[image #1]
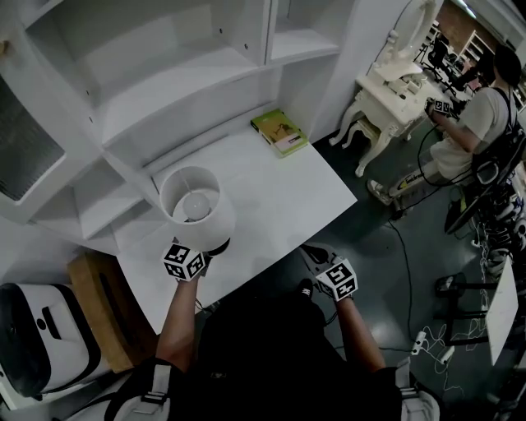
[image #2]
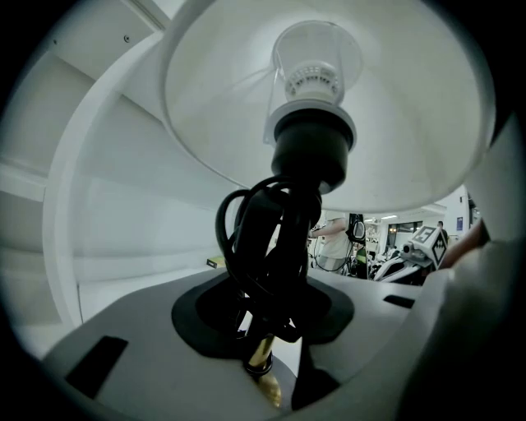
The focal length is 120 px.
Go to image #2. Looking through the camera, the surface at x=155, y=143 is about 285 millimetres away.
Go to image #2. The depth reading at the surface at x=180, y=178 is 403 millimetres.
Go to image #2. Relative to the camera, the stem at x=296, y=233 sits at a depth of 76 millimetres.
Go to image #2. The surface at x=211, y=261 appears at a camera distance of 563 millimetres.
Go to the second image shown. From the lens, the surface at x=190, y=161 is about 429 millimetres away.
